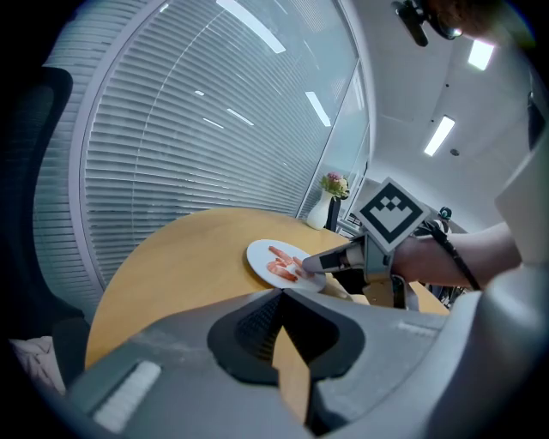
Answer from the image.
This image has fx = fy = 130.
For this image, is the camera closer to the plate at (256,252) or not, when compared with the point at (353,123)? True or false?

True.

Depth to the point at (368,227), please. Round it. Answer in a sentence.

The range from the camera to the point at (368,227) is 14 cm.

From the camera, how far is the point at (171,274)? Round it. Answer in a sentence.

Relative to the camera, the point at (171,274) sits at a depth of 11 cm.

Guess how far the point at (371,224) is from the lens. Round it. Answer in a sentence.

In camera coordinates, the point at (371,224) has a depth of 14 cm.

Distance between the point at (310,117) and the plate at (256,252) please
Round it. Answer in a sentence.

A straight line from the point at (310,117) to the plate at (256,252) would be 76 cm long.

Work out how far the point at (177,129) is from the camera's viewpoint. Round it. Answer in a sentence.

The estimated depth of the point at (177,129) from the camera is 26 cm.

